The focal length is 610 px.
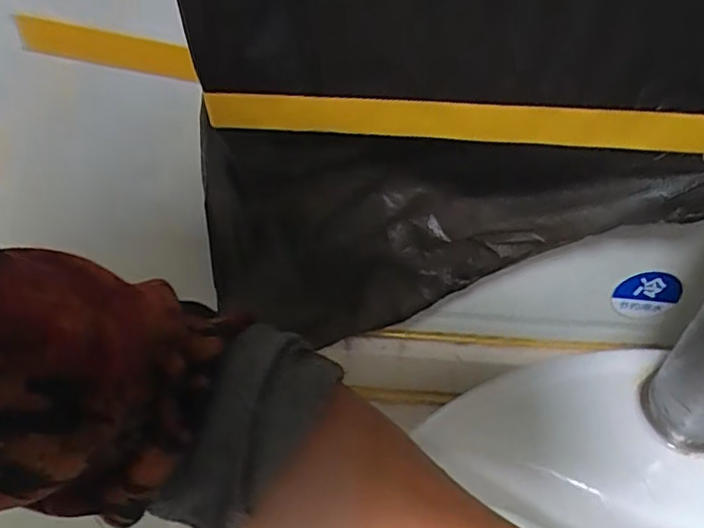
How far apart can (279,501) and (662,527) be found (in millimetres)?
200

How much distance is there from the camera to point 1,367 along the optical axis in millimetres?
194

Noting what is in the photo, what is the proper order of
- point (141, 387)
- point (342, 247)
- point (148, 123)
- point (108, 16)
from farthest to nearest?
point (342, 247), point (148, 123), point (108, 16), point (141, 387)

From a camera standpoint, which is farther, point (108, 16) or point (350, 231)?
point (350, 231)

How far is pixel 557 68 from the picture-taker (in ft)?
0.945

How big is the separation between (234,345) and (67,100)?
20.2 centimetres

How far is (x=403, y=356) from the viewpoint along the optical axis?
486 mm

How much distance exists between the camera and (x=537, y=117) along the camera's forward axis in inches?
11.14

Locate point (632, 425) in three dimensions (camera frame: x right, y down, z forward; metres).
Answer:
(0.159, 0.091, 0.330)

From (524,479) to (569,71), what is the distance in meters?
0.212

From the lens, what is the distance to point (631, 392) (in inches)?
13.33

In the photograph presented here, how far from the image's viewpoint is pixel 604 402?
0.337 metres

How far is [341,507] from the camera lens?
24.2 cm

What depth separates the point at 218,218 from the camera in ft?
1.310

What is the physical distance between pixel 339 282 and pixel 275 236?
5.5cm

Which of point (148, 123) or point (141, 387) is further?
point (148, 123)

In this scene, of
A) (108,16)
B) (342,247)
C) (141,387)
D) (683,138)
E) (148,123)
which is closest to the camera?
(141,387)

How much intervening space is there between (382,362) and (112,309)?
11.25 inches

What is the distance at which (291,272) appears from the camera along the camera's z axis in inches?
16.89

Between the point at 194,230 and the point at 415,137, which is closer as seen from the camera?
the point at 415,137

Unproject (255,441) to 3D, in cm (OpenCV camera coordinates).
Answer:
(-3.7, 6.9, 24.2)

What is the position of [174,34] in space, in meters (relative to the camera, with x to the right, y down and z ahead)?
(-0.087, -0.115, 0.320)

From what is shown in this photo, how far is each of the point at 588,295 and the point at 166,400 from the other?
12.13 inches
